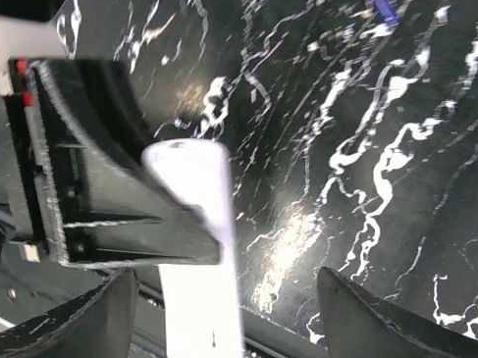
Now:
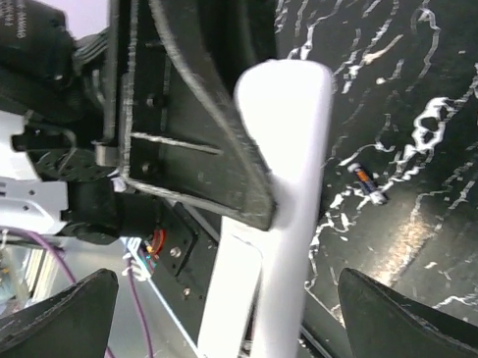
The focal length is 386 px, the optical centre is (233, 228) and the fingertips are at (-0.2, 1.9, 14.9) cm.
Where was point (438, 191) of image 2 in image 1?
[233, 158]
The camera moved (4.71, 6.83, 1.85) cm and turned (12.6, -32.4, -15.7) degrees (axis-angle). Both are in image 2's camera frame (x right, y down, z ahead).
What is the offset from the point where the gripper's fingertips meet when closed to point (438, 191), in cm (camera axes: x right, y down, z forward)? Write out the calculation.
Same point in image 1: (233, 158)
Lens distortion: small
With the camera's turn undone = (233, 158) rotated by (-12.6, 32.4, 15.7) degrees = (485, 277)
Shift in y = 277 − 191 = 86 px
Pixels from centre = 277 − 228 = 49 px
Depth = (focal length × move down − pixels from centre × move ahead) / shift = (386 × 6.83 − 49 × 1.85) / 86 = (2636.38 − 90.65) / 86 = 2545.73 / 86 = 29.6 cm
Right of the camera = (x − centre x) × depth / focal length = (438 − 233) × 29.6 / 386 = 15.7 cm
Down from the camera = (y − centre y) × depth / focal length = (191 − 228) × 29.6 / 386 = -2.8 cm
From the fingertips = (right, down, depth) − fingertips = (15.7, -2.8, 29.6) − (-0.2, 1.9, 14.9) = (15.9, -4.7, 14.7) cm
Between the fingers? no
